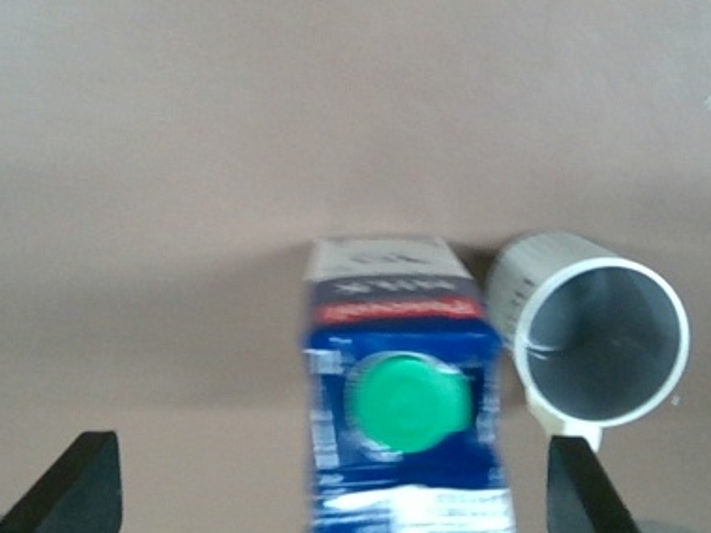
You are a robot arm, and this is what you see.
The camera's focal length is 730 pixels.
<question>Which way is the cup from the fingertips, left or right, and how far?</question>
<answer>13.6 cm to the right</answer>
<question>How far should I advance the hand so its fingertips are level with the cup?</question>
<answer>26.4 cm</answer>
